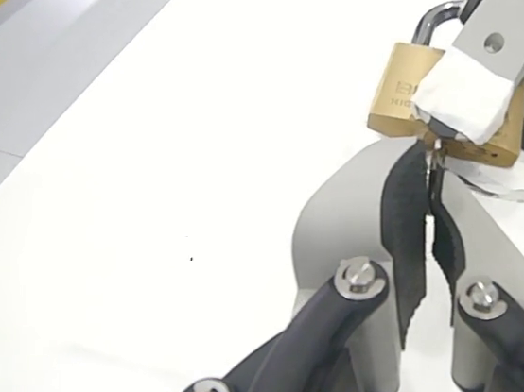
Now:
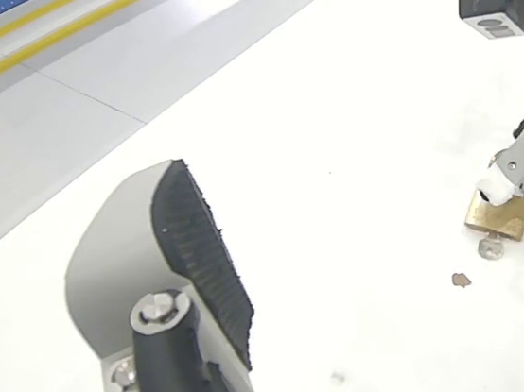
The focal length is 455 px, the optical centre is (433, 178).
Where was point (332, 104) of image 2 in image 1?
[184, 158]
